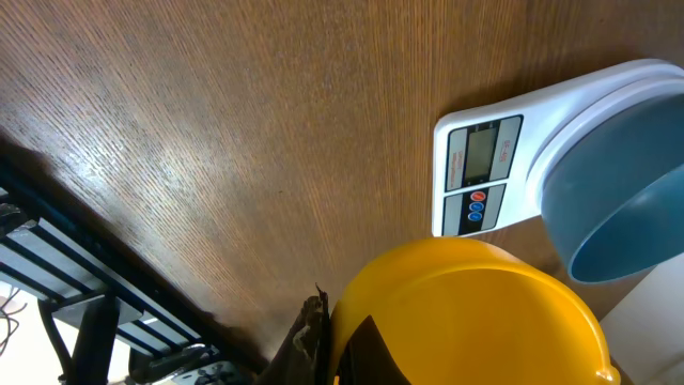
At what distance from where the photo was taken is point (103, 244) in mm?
255

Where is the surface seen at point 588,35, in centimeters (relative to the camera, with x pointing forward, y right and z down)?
(24.1, 17.3, -11.0)

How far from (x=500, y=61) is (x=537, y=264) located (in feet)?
1.233

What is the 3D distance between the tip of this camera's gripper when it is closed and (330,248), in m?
0.246

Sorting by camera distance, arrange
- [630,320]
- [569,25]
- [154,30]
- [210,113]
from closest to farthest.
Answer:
1. [154,30]
2. [210,113]
3. [569,25]
4. [630,320]

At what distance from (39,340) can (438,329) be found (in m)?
0.379

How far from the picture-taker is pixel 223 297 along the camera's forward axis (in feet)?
1.163

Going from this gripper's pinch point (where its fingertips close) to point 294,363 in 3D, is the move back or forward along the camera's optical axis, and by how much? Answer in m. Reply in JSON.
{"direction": "back", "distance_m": 0.035}

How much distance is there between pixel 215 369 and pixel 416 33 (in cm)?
40.4

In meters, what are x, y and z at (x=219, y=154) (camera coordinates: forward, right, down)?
(0.232, -0.083, -0.026)

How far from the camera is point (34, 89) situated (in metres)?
0.176

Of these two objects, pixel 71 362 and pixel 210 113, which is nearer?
pixel 210 113

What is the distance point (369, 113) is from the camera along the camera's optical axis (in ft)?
0.789

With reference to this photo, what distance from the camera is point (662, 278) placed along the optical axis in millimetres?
673

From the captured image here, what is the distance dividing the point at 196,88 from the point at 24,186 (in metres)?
0.118

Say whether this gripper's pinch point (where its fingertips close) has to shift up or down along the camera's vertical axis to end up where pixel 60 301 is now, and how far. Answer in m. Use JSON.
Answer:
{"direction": "down", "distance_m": 0.049}

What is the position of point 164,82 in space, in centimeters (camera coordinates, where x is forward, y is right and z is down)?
(19.0, -9.8, -6.1)

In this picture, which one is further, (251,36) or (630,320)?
(630,320)

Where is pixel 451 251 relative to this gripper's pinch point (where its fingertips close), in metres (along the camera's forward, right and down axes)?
(-0.013, 0.027, -0.020)

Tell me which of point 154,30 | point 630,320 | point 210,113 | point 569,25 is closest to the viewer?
point 154,30

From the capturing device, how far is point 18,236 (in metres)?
0.213

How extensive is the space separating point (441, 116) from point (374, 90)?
0.204 ft

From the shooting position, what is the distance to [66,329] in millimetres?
277

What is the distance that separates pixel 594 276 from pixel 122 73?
0.385 metres

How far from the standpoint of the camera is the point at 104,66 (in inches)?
6.96

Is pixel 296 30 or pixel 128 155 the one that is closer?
pixel 296 30

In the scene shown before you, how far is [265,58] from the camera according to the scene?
0.641 feet
